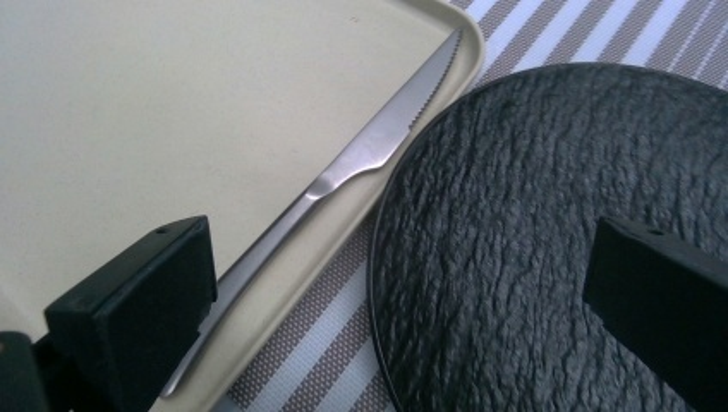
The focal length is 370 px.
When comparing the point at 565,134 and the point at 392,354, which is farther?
the point at 565,134

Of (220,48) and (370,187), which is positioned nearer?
(370,187)

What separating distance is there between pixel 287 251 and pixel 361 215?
0.130 feet

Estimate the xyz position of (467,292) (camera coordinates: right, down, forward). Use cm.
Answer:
(4.3, 3.6, 15.4)

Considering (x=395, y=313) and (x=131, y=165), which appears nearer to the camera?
(x=395, y=313)

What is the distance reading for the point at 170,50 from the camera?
223mm

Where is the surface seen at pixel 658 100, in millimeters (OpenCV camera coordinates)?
(140, -50, 175)

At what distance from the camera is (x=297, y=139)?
199 millimetres

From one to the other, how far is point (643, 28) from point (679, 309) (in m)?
0.22

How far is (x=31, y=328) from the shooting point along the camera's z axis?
17.0 cm

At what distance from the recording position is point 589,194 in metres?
0.17

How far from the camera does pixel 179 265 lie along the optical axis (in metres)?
0.07

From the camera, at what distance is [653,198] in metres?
0.17

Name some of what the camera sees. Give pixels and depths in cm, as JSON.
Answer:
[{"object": "knife", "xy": [361, 158], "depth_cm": 19.0}, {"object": "plate", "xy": [534, 241], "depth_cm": 16.1}]

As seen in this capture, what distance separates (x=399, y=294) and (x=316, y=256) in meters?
0.05

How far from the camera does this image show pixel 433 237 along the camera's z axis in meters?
0.16

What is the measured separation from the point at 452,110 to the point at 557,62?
83mm

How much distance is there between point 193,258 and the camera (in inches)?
3.17
